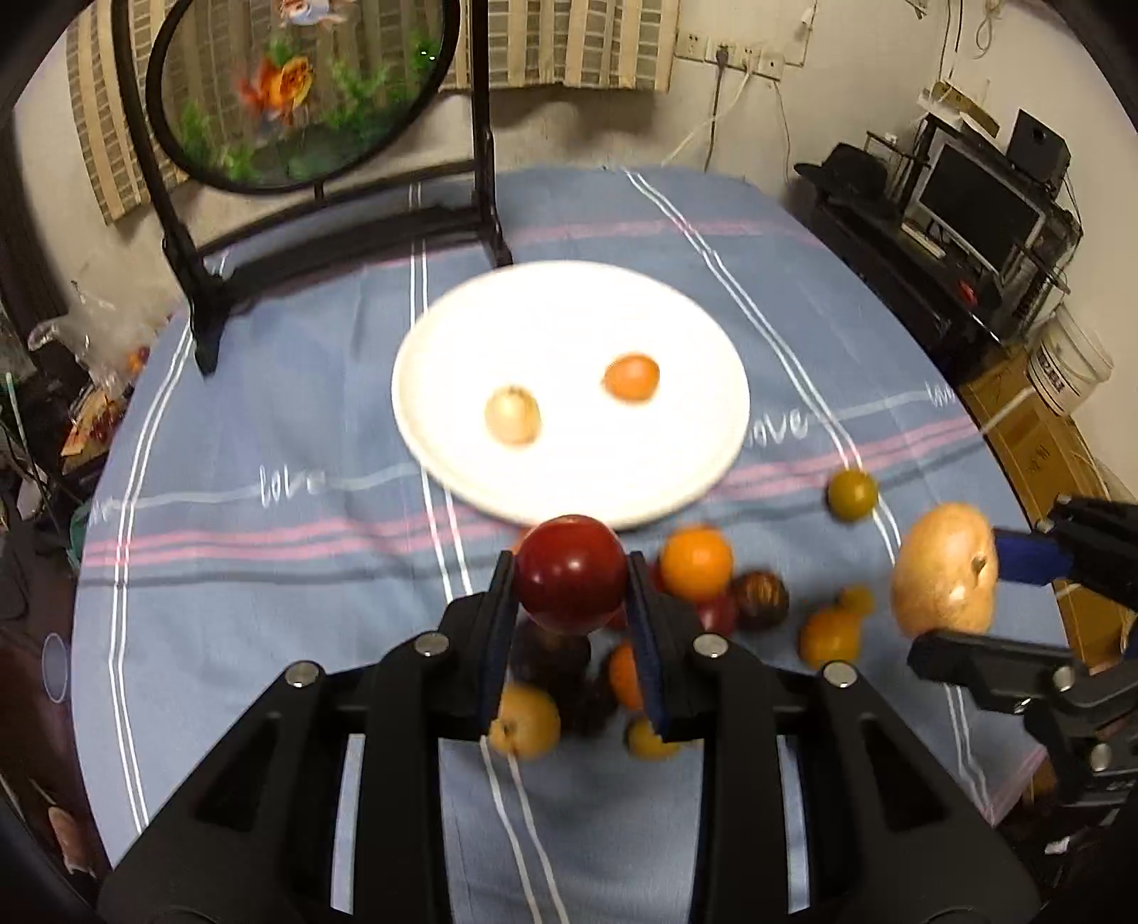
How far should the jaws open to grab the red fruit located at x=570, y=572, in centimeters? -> 2.9
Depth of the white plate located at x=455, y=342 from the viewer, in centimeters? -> 33.3
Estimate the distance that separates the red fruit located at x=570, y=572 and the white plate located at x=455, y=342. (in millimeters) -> 272
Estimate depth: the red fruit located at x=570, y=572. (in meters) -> 0.105
